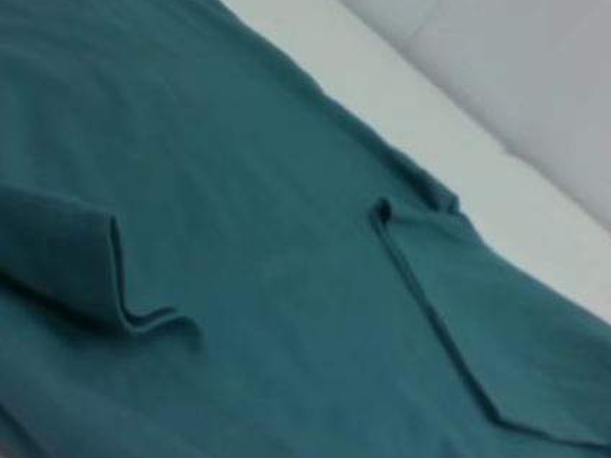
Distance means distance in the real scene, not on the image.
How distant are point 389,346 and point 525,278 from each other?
20.2 centimetres

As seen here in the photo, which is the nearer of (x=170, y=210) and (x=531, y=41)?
(x=170, y=210)

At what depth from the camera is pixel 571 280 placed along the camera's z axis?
729mm

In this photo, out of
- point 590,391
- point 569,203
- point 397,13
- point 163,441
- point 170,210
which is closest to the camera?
point 163,441

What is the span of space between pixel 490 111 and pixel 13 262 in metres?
0.80

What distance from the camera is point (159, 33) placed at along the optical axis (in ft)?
2.08

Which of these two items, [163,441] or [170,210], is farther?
[170,210]

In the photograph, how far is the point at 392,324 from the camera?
46.5cm

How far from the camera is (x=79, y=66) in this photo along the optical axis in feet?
1.66

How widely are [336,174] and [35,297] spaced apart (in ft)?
1.02

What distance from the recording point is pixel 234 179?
0.50 meters

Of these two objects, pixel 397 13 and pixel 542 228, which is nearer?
pixel 542 228

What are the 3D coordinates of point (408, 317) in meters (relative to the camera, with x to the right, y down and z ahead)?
(0.056, 0.048, 0.481)

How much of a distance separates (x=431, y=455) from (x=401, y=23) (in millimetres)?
803

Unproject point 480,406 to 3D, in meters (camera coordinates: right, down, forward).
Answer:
(0.087, 0.089, 0.449)

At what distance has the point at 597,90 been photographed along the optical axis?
0.96 metres

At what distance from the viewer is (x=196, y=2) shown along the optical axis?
0.74 metres

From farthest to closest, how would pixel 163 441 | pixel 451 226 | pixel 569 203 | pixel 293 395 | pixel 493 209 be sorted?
pixel 569 203, pixel 493 209, pixel 451 226, pixel 293 395, pixel 163 441

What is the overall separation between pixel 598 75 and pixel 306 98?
0.40 metres

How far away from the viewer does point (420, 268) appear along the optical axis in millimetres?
541

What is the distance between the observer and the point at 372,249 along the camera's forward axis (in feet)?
1.74

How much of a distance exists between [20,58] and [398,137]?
39.1cm

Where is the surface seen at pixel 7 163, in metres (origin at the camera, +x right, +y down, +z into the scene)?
(-0.130, -0.029, 0.379)
